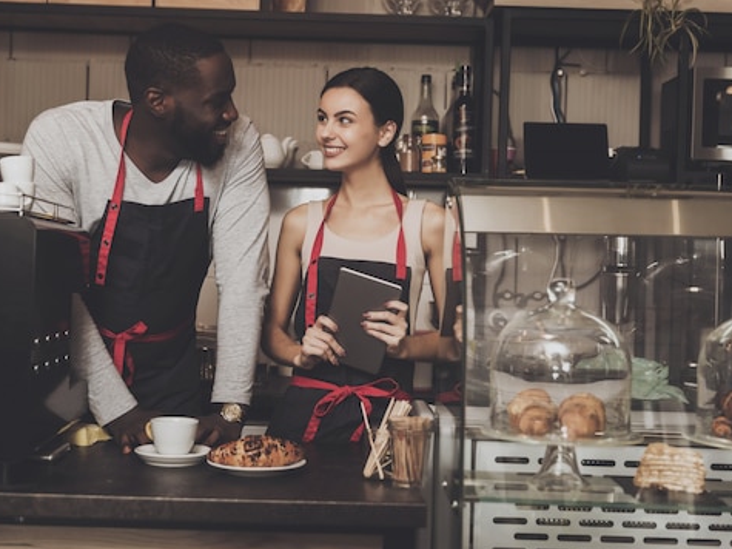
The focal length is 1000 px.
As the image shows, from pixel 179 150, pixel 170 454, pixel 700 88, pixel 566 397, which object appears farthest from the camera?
pixel 700 88

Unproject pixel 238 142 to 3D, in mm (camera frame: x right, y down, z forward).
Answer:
(-265, -273, 2070)

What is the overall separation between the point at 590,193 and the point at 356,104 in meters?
1.29

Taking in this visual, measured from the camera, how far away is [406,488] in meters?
1.40

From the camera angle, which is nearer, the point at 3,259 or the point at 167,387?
the point at 3,259

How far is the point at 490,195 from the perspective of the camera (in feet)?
4.16

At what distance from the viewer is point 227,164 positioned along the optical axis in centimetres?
205

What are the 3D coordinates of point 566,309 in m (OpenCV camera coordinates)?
(0.26, 0.04, 1.31)

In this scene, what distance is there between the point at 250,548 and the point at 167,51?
38.9 inches

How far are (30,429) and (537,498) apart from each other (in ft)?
2.26

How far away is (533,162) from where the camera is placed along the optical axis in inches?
128

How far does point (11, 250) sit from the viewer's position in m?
1.37

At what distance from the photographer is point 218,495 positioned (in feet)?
4.31

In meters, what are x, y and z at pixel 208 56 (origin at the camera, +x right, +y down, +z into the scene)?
(-0.30, -0.41, 1.89)

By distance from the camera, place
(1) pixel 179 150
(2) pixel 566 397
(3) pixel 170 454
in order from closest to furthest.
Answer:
(2) pixel 566 397, (3) pixel 170 454, (1) pixel 179 150

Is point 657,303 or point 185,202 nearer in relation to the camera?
point 657,303

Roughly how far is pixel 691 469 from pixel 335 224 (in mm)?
1411

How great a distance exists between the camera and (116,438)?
5.53ft

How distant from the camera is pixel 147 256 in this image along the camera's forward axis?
202 centimetres

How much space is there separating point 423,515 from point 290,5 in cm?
240

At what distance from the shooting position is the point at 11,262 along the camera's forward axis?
1.37 metres

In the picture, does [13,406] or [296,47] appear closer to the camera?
[13,406]

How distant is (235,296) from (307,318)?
1.53 ft
